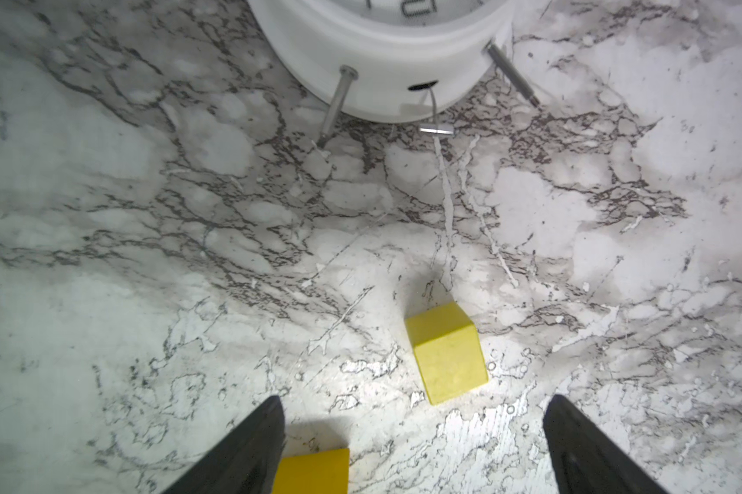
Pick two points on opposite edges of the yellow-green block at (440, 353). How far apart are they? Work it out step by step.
Real span: about 2.9 cm
Edge pixels: (417, 362), (479, 341)
Apparent span = sqrt((479 - 417)^2 + (362 - 341)^2) = 65 px
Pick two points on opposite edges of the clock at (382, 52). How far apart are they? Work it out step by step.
Real span: about 8.8 cm
Edge pixels: (276, 52), (501, 52)
Apparent span = 501 - 276 = 225 px
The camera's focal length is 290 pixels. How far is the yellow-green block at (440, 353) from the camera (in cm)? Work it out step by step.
Depth = focal length * real span / apparent span = 290 * 2.9 / 65 = 12.9 cm
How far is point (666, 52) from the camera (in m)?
0.16
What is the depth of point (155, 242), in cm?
13.2
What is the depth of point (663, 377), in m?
0.19
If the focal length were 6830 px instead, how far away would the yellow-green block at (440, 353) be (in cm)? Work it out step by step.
Depth = focal length * real span / apparent span = 6830 * 2.9 / 65 = 304.7 cm
